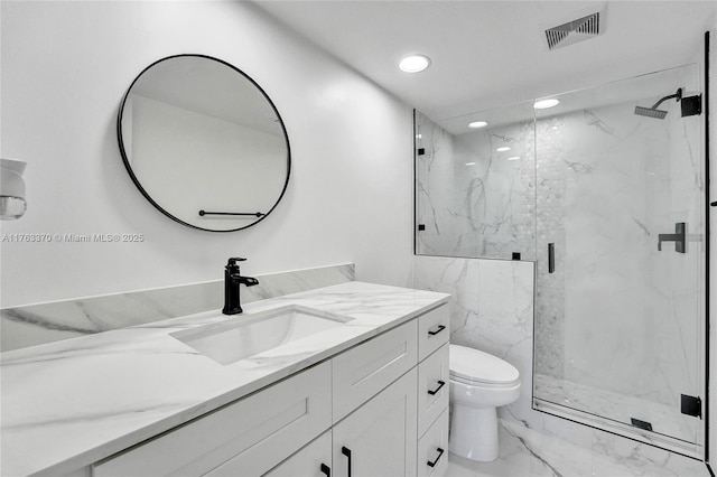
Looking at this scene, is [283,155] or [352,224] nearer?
[283,155]

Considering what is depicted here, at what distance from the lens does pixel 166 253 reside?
43.8 inches

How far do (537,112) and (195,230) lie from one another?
227cm

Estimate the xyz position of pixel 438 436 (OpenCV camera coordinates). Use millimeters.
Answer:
(366, 905, 1463)

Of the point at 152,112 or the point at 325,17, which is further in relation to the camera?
the point at 325,17

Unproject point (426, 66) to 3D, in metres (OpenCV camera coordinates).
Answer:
(0.40, -1.01, 1.87)

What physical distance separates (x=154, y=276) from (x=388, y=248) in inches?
56.4

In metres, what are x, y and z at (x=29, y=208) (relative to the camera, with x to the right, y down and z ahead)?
(-0.87, -0.08, 0.84)

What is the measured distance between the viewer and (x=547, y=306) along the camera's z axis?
7.32ft

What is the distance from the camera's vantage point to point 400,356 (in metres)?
1.15

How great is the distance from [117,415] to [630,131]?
2718 millimetres

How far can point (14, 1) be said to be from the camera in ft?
2.69

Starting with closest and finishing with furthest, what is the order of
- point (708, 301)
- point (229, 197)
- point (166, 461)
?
point (166, 461) → point (229, 197) → point (708, 301)

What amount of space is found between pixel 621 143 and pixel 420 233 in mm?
1387

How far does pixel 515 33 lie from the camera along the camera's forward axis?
1576mm

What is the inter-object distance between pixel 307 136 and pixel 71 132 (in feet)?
2.99

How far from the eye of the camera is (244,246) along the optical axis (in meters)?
1.33

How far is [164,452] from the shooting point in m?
0.54

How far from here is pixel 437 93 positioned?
2.24 metres

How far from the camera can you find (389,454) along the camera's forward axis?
110cm

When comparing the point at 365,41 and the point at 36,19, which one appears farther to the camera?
the point at 365,41

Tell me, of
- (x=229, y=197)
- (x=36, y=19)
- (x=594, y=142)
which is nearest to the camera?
(x=36, y=19)

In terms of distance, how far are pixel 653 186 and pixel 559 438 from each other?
5.33 feet
